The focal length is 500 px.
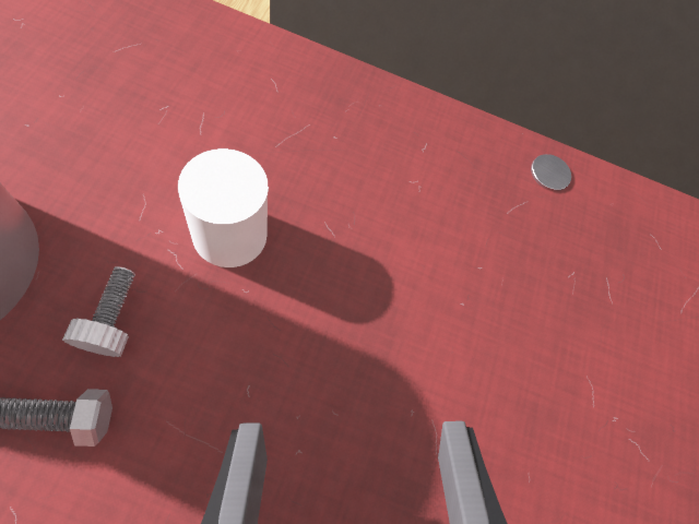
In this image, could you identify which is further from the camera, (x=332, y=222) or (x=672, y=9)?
(x=672, y=9)

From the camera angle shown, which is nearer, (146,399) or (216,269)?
(146,399)

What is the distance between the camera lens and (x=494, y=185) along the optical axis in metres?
0.238

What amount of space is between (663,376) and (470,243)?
0.099 metres

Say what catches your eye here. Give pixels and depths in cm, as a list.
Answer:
- coin (551, 173): 24.4 cm
- cylinder (225, 206): 16.9 cm
- bolt (101, 326): 16.6 cm

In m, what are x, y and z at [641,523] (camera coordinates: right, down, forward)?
(0.110, 0.098, 0.186)

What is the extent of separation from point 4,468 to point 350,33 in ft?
2.100

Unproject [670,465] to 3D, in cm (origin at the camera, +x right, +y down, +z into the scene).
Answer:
(12.8, 8.1, 19.7)

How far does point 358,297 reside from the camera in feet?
0.670

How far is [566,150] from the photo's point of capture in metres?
0.255

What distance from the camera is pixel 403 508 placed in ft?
0.575

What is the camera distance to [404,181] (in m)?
0.231

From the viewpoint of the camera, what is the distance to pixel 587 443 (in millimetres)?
195

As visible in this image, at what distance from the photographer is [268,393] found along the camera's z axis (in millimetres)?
183

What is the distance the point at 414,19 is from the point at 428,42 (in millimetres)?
35

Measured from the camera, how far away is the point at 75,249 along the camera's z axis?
0.633 ft

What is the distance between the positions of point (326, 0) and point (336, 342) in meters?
0.575

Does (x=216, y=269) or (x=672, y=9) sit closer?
(x=216, y=269)
